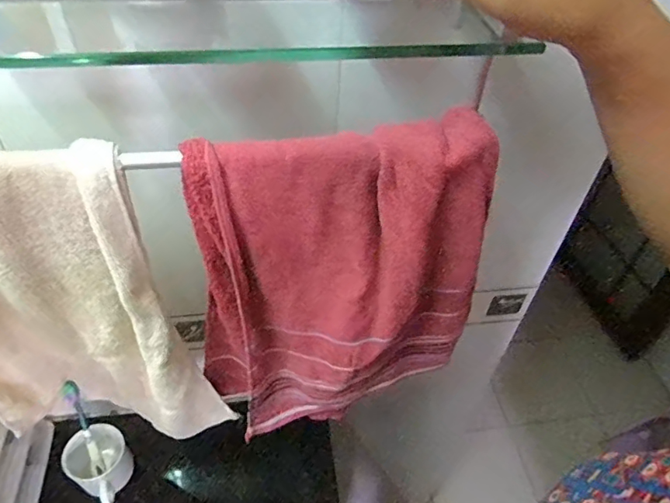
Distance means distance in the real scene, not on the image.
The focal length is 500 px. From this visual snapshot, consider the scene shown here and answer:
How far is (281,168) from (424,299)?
0.640 feet

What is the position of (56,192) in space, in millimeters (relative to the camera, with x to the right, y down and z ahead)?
(-189, -40, 343)

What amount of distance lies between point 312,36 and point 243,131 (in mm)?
108

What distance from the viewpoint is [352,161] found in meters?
0.355

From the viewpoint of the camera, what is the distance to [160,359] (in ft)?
1.541

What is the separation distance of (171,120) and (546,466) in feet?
5.168

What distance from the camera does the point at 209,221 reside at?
368mm

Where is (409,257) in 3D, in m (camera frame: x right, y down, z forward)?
(0.058, 0.004, 0.393)

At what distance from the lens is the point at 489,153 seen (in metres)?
0.355

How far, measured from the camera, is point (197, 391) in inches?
21.90

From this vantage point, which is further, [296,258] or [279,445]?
[279,445]

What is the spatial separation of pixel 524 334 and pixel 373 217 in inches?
55.03

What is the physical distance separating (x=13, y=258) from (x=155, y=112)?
6.62 inches

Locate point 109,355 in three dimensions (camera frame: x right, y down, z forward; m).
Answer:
(-0.228, 0.106, 0.511)

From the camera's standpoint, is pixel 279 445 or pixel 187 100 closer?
pixel 187 100

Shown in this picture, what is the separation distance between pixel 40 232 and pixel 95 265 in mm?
46

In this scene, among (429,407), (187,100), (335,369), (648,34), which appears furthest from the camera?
(429,407)

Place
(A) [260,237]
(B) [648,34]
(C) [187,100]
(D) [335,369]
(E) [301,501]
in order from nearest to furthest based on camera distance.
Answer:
(B) [648,34] → (A) [260,237] → (C) [187,100] → (D) [335,369] → (E) [301,501]

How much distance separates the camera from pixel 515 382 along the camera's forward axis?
5.268 feet

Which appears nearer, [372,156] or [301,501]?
[372,156]

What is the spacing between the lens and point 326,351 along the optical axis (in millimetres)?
491

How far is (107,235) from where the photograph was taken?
0.356 m

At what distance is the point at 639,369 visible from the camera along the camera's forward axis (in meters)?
1.579
